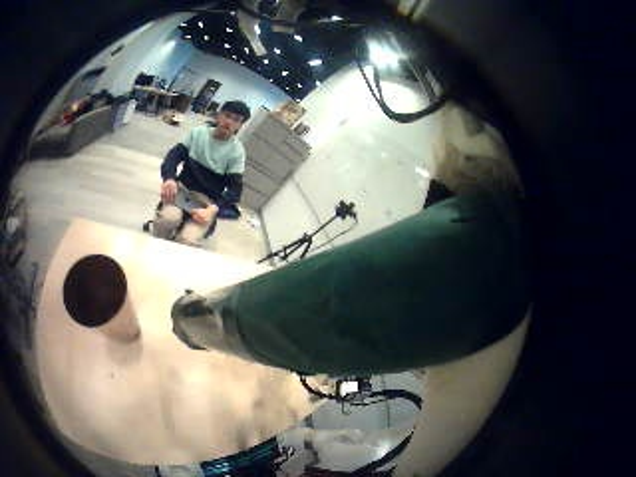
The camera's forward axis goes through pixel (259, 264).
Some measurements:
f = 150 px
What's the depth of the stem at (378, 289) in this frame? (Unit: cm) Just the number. 2.6
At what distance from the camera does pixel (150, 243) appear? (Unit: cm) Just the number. 45.7
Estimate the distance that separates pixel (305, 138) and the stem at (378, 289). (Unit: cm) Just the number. 294.7
